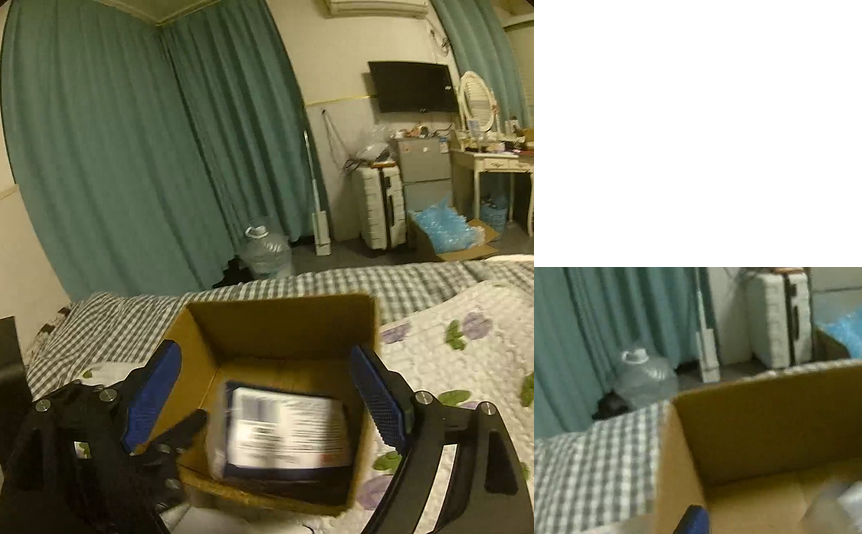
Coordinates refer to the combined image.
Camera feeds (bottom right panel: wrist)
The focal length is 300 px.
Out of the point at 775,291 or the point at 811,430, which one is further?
the point at 775,291

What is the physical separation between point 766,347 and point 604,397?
1118 millimetres

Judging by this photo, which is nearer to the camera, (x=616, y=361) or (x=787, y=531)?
(x=787, y=531)

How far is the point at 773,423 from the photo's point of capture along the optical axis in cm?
23.8

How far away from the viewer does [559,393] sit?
1479 mm

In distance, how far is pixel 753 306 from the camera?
1.81 metres

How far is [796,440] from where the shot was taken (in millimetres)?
249

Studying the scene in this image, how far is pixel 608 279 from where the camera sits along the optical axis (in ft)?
6.06

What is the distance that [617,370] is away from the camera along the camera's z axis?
2111 mm

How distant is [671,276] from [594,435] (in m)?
1.74

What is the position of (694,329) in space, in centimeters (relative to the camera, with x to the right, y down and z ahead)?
(-3.7, -48.1, 204.9)

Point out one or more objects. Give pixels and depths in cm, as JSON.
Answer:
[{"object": "grey checked blanket", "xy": [542, 478], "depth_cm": 36.4}]

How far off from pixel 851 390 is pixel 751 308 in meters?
1.74

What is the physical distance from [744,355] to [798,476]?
192.0cm

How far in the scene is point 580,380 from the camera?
5.850 ft

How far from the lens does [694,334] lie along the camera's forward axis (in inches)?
81.40

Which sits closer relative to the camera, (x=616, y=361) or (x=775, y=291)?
(x=775, y=291)

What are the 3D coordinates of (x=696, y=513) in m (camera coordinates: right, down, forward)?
(-0.002, 0.042, 0.108)
